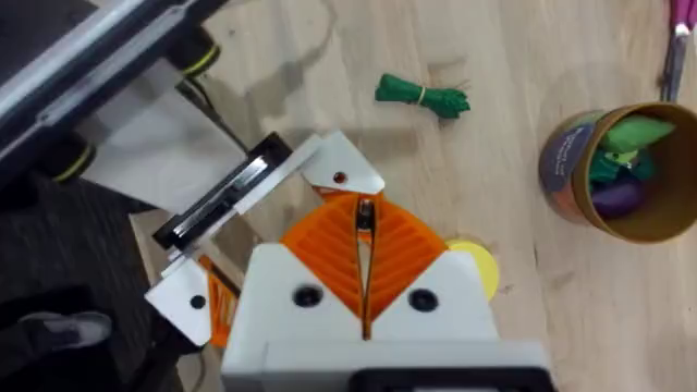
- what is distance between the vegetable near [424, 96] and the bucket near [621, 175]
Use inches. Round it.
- 9 inches.
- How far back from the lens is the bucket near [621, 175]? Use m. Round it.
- 0.45 meters.
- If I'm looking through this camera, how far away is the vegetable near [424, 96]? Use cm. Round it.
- 43 centimeters.
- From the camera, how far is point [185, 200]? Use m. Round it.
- 0.23 meters.
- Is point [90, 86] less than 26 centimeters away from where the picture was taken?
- Yes.
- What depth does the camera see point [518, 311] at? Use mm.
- 497 millimeters.
